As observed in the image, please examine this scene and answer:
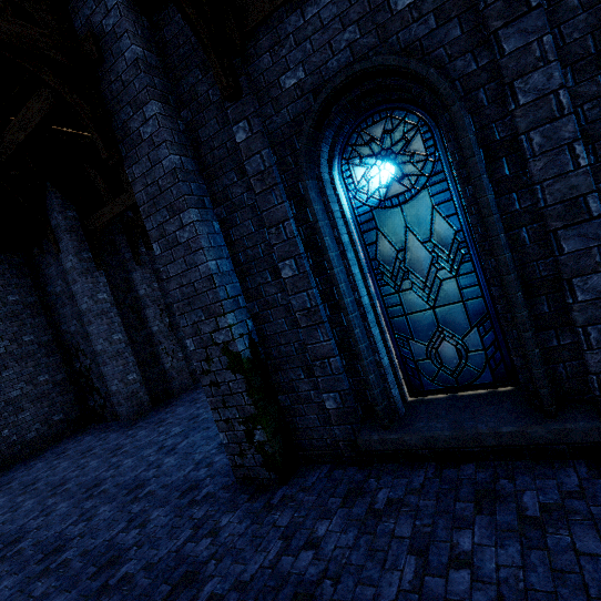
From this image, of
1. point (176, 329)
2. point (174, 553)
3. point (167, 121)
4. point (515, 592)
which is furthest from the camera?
point (176, 329)

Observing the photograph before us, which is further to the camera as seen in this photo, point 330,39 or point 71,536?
point 71,536

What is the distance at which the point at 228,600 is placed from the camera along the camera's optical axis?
3434 mm

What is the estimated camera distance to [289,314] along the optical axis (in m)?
5.08

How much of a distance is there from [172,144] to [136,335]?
391 inches

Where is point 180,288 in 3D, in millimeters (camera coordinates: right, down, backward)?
(-1810, -176, -5265)

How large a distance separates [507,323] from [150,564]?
16.6 ft

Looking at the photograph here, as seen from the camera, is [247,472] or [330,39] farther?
[247,472]

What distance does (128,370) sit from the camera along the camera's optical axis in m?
12.1

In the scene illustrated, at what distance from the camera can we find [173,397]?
44.7ft

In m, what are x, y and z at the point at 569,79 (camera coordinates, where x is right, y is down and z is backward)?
(2.41, -1.99, -3.27)

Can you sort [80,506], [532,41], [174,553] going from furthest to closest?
[80,506], [174,553], [532,41]

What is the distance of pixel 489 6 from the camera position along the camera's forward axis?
3.36m

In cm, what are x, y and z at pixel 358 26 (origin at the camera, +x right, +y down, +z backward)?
(64, -303, -394)

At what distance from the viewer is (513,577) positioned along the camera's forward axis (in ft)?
9.28

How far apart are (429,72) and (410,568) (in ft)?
15.1

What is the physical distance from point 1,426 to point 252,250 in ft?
39.7

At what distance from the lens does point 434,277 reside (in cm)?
449

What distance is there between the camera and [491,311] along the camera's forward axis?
428 cm

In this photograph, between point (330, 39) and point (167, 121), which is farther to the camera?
point (167, 121)

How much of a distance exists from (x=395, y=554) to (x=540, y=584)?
1149mm

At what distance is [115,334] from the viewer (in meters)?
12.1

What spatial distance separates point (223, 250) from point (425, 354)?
3198 mm
